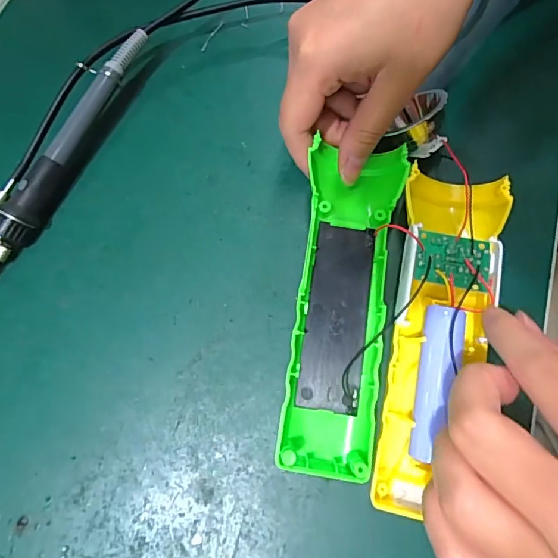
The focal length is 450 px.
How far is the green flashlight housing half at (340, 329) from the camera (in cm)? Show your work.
Endpoints: (377, 153), (340, 481)
Actual span ≈ 16.8 cm
Span in pixels = √((377 − 340)² + (481 − 153)²) = 330 px
Distance = focal length × actual span / span in pixels = 450 × 16.8 / 330 = 22.9 cm
